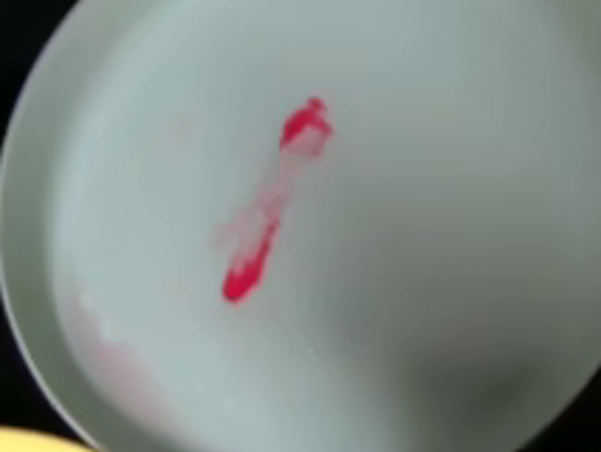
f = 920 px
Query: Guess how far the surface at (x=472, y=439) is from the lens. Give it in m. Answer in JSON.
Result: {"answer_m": 0.222}
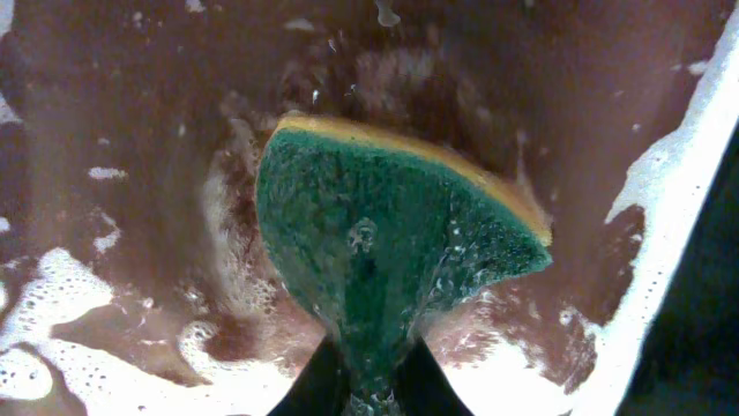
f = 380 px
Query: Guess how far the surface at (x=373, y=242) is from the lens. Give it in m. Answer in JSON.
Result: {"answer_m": 0.083}
